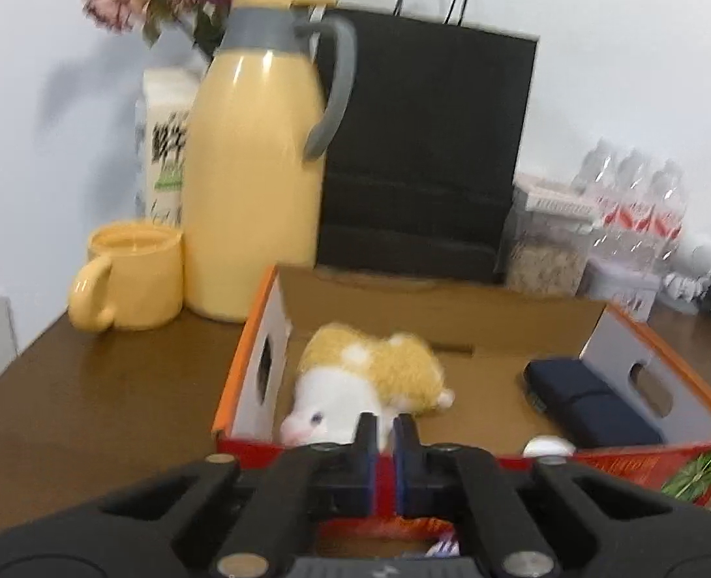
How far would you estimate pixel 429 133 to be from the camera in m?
0.548

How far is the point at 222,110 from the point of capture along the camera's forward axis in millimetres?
400

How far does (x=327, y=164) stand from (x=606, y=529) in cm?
54.4

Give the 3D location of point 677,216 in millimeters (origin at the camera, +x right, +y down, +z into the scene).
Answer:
(490, -115, 625)

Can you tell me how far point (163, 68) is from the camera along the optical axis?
618 mm

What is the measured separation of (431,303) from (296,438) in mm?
211

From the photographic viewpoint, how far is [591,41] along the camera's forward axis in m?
0.586

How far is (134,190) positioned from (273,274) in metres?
0.419

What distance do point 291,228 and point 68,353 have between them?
23.6 cm

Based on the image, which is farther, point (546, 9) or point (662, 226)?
point (662, 226)

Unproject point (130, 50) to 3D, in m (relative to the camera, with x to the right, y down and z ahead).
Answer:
(-0.337, -0.353, 0.606)

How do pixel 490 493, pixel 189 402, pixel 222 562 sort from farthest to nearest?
pixel 189 402, pixel 490 493, pixel 222 562

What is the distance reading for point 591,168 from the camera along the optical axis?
2.116ft

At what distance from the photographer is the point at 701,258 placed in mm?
633

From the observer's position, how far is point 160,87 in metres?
0.475

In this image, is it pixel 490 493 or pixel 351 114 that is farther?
pixel 351 114

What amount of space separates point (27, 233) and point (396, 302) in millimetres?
684

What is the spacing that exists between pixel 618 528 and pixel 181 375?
0.365 m

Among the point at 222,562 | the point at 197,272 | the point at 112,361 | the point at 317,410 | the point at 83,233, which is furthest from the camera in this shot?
the point at 83,233

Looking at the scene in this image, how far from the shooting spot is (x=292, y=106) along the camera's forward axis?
1.347 feet

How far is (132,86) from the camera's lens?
62.7 cm

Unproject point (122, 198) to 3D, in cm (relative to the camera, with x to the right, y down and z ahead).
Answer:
(-36.6, -14.2, 69.3)

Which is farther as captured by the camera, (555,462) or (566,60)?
(566,60)
